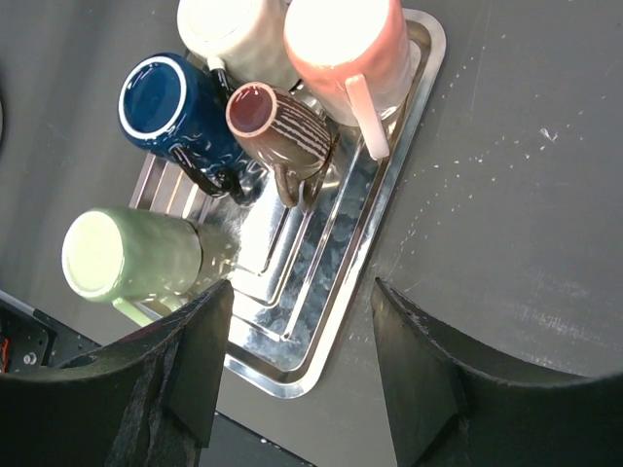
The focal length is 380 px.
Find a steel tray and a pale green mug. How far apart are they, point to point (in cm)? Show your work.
Steel tray: pixel (295, 263), depth ≈ 34.4 cm
Pale green mug: pixel (127, 257), depth ≈ 30.1 cm
Gap across the image ≈ 13.2 cm
Depth gap = 34.4 - 30.1 = 4.3 cm
Distance = √(gap across the image² + depth gap²) = √(13.2² + 4.3²) = 13.9 cm
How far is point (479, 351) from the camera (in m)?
0.083
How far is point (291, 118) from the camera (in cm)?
28.4
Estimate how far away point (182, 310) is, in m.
0.107
